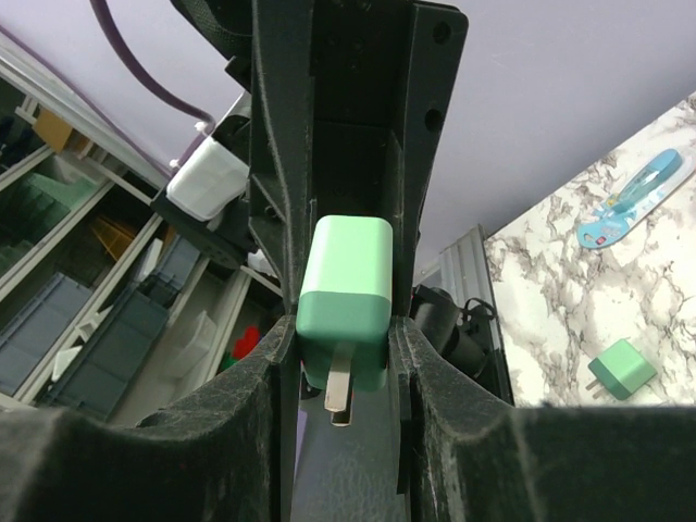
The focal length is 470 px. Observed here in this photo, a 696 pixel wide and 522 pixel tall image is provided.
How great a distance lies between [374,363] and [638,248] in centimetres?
51.7

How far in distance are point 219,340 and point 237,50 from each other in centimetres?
242.0

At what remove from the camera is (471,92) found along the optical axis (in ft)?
2.240

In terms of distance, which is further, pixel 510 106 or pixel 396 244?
pixel 510 106

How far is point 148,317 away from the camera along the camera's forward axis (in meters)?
2.206

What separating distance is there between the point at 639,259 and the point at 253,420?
0.565m

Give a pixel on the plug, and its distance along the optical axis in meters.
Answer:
(345,291), 0.134 meters

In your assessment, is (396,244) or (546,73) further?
(546,73)

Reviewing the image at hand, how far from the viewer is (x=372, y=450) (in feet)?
2.300

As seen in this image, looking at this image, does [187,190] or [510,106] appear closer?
[187,190]

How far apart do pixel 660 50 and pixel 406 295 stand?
678mm

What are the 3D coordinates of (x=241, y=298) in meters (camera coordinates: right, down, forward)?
(-0.613, 0.218, 2.772)

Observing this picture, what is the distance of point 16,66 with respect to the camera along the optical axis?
70.5 cm

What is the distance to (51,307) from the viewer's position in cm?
202.7

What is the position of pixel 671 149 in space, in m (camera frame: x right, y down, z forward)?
(0.395, -0.136, 0.553)

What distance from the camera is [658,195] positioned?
21.60 inches

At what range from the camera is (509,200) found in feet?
2.584

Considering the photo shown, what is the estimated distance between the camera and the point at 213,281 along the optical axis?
9.120 ft
